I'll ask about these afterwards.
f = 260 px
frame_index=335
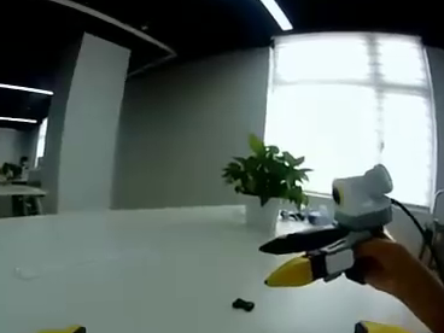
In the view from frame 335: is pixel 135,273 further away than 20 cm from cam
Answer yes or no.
yes
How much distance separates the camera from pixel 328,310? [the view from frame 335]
30.8 cm
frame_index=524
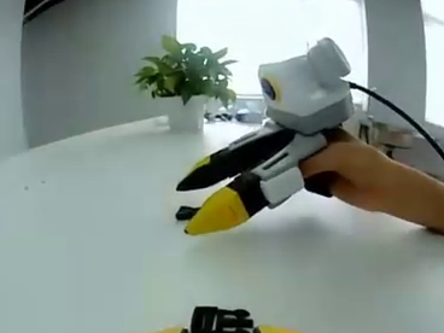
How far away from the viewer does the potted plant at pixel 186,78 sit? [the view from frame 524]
85.9 cm
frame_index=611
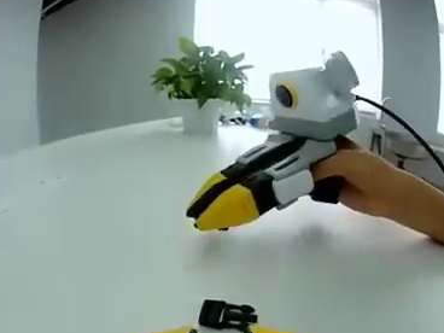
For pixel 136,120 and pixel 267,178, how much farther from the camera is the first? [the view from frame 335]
276.3 cm
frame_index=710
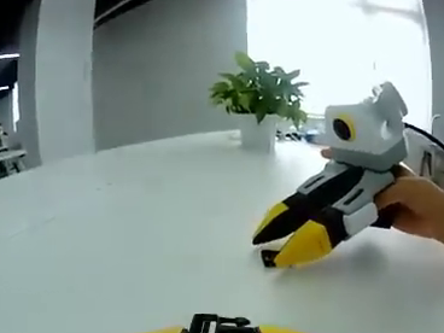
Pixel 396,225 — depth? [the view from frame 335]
181.1 cm
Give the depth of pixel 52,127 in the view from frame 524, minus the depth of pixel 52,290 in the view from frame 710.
267.9 cm
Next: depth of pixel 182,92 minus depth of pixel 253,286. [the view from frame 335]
297.0 cm
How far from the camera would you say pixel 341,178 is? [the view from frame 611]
21.3 cm
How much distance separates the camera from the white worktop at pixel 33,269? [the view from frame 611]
15.3 cm
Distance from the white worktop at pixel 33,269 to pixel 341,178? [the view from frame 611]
27.7 cm
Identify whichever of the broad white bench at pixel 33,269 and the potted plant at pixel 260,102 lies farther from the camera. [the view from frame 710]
the potted plant
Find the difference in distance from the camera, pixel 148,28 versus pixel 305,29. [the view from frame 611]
37.1 cm
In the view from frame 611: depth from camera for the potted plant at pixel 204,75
88.1 cm
